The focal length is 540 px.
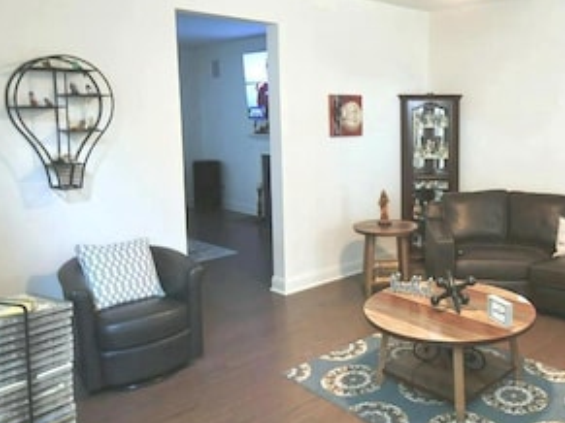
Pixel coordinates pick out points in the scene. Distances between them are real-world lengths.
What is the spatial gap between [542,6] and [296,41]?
2320 millimetres

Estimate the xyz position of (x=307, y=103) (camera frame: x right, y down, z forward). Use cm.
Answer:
(25, -98, 489)

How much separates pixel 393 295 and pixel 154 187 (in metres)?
1.96

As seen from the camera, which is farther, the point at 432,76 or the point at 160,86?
the point at 432,76

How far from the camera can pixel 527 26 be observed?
470cm

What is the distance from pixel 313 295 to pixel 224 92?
4.67 m

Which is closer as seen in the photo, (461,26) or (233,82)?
(461,26)

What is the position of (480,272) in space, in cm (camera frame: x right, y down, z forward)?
(160, 50, 415)

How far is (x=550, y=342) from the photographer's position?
349 centimetres

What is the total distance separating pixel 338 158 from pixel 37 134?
2.45 metres

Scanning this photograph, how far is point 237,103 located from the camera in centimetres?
834

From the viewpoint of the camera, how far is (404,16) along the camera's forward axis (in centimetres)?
546

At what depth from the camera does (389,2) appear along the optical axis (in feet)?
17.2

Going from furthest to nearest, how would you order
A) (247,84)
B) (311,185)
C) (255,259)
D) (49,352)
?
(247,84)
(255,259)
(311,185)
(49,352)

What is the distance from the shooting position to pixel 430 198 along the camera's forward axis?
5594mm

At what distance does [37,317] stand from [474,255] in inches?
146

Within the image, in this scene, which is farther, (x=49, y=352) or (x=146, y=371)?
(x=146, y=371)

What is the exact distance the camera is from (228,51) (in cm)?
832

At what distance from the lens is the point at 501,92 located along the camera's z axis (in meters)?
5.03

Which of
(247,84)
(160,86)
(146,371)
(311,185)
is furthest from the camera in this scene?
(247,84)

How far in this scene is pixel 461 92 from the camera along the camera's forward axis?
545cm

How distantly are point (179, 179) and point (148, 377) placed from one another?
147cm

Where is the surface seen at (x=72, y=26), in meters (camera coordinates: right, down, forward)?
(-1.29, -1.21, 3.82)
